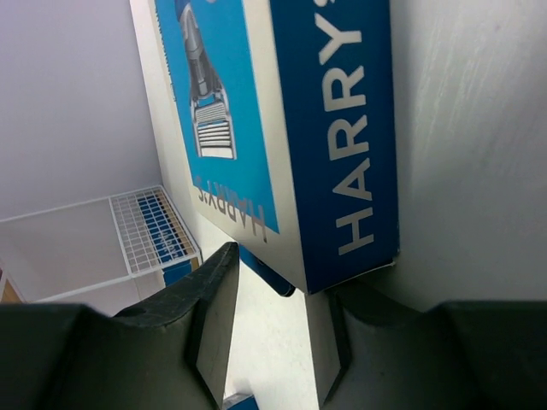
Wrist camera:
the point at (17, 267) compared to the point at (251, 312), nearer:
The point at (251, 312).
Distance (the point at (532, 188), the point at (251, 312)):
23.2 cm.
depth to the point at (260, 230):
10.6 cm.
the point at (532, 188) depth (from camera):
6.4 cm.
estimated depth of the point at (359, 75):
8.0 cm.
distance from the point at (17, 267) to the point at (359, 75):
58.5 cm.
the point at (312, 73) camera range:
7.5 cm.
